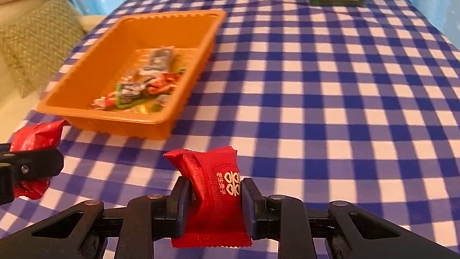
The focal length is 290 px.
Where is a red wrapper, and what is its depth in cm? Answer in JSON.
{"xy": [214, 223], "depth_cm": 12.8}
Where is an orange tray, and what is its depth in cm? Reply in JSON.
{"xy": [133, 37], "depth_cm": 52.7}
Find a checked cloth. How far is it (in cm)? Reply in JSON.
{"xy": [357, 105], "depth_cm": 34.5}
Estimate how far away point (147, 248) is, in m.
0.065
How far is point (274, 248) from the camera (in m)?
0.228
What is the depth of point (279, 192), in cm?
27.7
